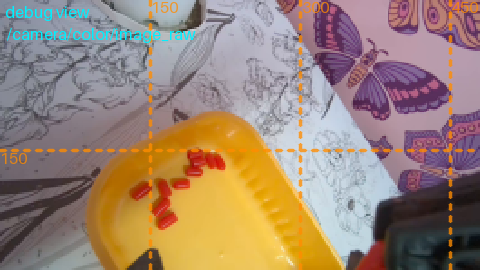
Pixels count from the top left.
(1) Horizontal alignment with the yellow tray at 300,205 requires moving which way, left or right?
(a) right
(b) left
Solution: a
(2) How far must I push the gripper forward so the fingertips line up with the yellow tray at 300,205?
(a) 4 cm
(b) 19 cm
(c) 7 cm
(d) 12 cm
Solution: d
